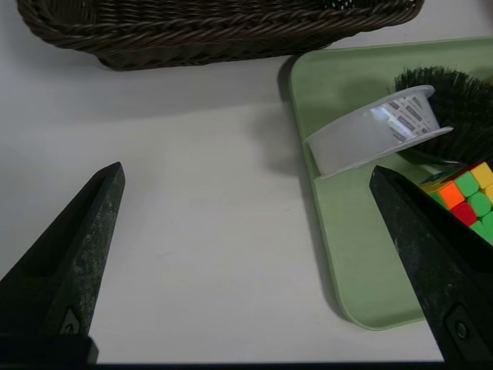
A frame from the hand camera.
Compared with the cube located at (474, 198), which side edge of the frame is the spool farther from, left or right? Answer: right
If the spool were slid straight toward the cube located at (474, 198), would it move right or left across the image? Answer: right
